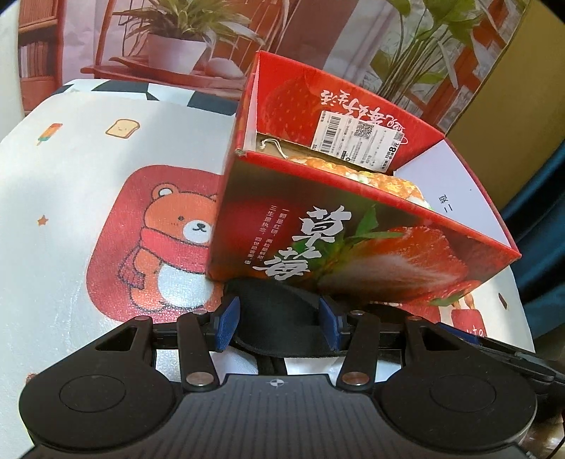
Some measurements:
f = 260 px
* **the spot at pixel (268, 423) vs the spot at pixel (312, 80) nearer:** The spot at pixel (268, 423)
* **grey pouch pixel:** Not in the image
